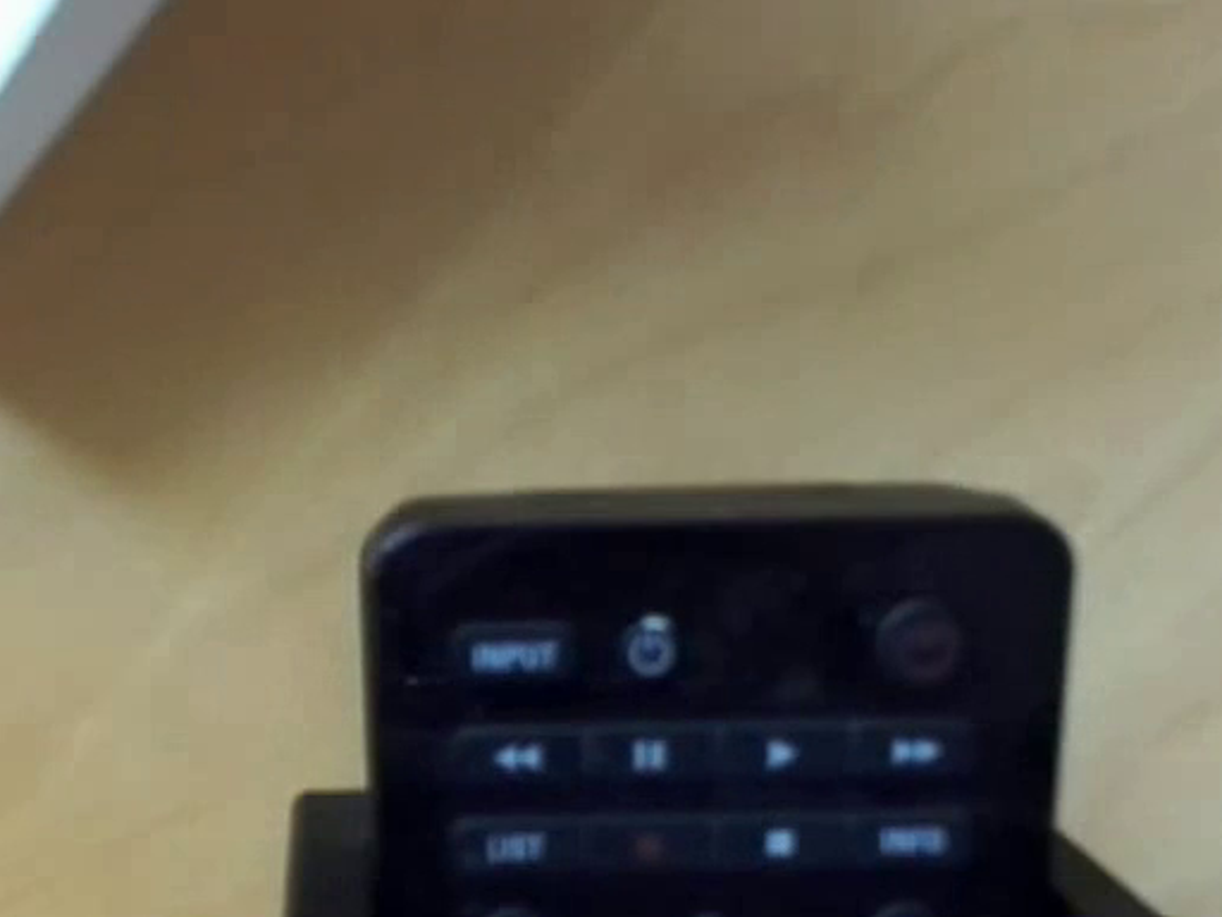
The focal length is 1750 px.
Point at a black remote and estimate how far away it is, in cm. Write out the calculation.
Pixel: (707, 686)
Edge pixels: (375, 877), (1044, 877)
Apparent size = 1044 - 375 = 669 px
Actual size ≈ 5.5 cm
Depth = focal length · actual size / apparent size = 1750 · 5.5 / 669 = 14.4 cm
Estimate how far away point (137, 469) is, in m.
0.20
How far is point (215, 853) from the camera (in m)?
0.21
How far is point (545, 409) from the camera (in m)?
0.20
